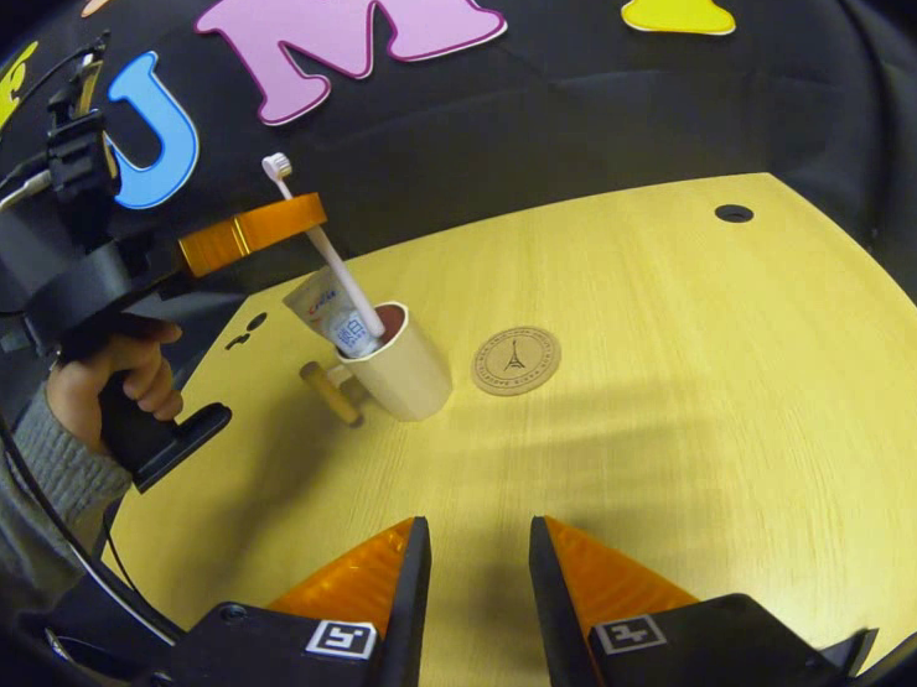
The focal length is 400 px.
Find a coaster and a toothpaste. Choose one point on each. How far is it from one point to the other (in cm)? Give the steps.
Coaster: pixel (521, 354), depth ≈ 38.5 cm
Toothpaste: pixel (322, 305), depth ≈ 31.0 cm
Difference across the image ≈ 17.7 cm
Depth difference = 38.5 - 31.0 = 7.5 cm
Total distance = √(difference across the image² + depth difference²) = √(17.7² + 7.5²) = 19.2 cm
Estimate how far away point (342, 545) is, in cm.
29.1
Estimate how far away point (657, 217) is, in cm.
47.3
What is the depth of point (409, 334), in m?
0.344
